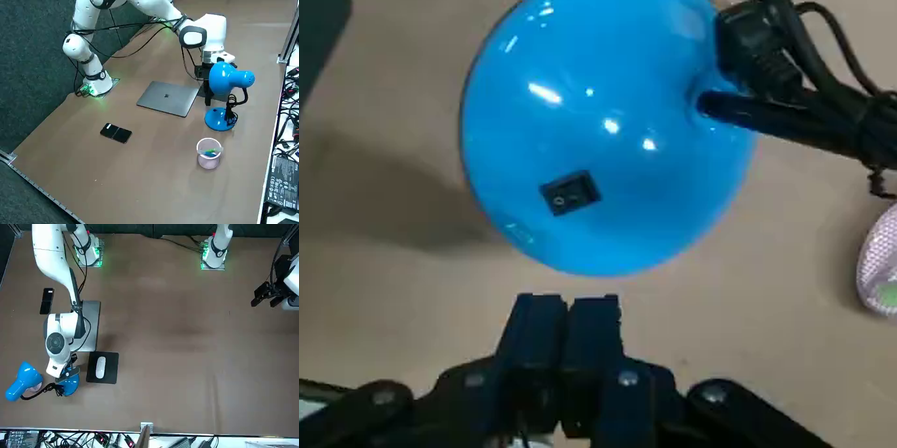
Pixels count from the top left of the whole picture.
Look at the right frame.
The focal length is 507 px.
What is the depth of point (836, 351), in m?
0.320
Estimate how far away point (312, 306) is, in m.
0.205
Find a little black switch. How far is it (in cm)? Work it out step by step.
Pixel: (571, 193)
Endpoints: (548, 201), (595, 183)
Apparent span = √((595 − 548)² + (201 − 183)²) = 50 px
Physical span ≈ 2.0 cm
Distance = focal length × physical span ÷ apparent span = 507 × 2.0 ÷ 50 = 20.3 cm
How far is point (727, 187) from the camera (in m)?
0.246
